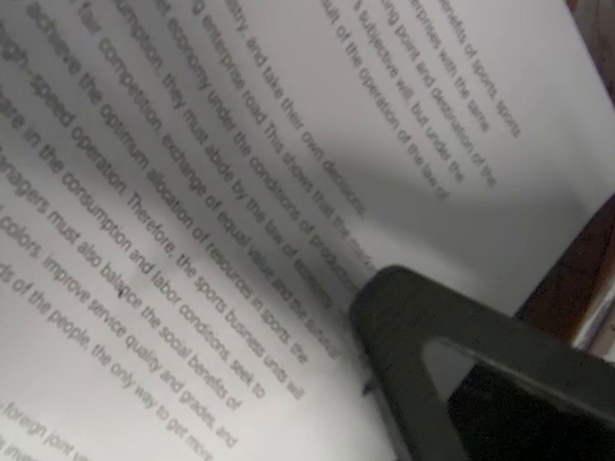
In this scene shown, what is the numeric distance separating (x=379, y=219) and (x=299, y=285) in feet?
0.086

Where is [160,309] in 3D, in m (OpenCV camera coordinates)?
(-0.032, 0.016, 0.107)

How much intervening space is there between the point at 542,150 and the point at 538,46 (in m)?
0.027

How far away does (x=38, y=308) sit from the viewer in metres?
0.086

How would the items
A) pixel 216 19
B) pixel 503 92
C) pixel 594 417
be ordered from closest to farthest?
pixel 216 19 < pixel 594 417 < pixel 503 92

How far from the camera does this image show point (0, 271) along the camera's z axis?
78 millimetres

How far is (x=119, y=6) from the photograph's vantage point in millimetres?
80

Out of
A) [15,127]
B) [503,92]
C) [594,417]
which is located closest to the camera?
[15,127]

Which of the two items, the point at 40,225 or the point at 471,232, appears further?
the point at 471,232

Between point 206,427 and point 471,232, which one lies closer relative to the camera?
point 206,427

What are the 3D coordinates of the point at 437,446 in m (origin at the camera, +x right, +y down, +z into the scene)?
(0.022, 0.038, 0.108)

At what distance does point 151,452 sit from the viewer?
11.6cm

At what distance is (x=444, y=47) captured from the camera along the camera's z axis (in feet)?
0.447

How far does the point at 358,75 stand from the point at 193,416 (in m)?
0.083

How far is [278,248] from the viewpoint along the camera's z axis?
0.407 feet

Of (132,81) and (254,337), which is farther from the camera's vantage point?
(254,337)

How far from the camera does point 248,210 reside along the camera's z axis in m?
0.116

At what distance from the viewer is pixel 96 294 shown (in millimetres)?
95

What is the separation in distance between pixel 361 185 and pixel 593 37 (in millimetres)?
152

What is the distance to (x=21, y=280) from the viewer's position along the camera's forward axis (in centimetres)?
8.2

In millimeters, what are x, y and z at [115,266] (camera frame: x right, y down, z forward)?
(-38, 7, 96)

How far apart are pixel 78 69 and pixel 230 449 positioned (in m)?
0.094

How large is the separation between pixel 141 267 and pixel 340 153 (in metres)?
0.054
